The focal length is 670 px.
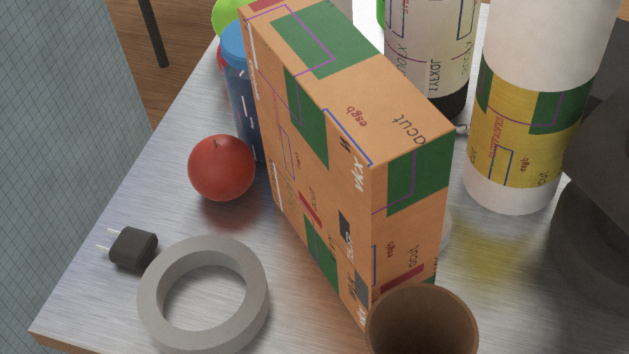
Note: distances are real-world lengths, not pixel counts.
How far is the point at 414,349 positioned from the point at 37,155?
0.663 m

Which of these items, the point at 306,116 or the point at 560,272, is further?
the point at 560,272

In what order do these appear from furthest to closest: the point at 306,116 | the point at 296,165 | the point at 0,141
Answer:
the point at 0,141 → the point at 296,165 → the point at 306,116

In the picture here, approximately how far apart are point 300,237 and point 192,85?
0.245m

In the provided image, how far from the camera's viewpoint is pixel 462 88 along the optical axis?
0.669m

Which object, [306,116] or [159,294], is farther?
[159,294]

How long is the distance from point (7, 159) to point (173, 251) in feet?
1.443

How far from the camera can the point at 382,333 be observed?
49.3 centimetres

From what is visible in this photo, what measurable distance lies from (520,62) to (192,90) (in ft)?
1.274

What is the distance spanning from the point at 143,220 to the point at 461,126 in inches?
12.84

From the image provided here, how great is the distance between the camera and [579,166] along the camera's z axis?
1.697 feet

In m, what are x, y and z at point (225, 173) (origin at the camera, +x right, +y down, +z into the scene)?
(-0.080, -0.003, 0.604)

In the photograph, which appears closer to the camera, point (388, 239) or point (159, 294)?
point (388, 239)

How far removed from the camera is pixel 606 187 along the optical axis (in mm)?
499

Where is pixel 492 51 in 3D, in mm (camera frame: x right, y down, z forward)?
(133, -94, 501)

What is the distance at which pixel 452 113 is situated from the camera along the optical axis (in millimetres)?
685

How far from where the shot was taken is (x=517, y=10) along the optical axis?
45.5cm

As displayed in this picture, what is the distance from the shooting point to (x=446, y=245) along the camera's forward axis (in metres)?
0.597

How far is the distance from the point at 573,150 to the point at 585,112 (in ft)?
0.521

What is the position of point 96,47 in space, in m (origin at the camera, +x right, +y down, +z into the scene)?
(-0.338, -0.201, 1.041)

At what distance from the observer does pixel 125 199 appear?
2.150ft

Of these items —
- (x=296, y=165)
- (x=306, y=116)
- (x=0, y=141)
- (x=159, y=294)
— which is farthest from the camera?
(x=0, y=141)

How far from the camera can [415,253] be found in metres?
0.471
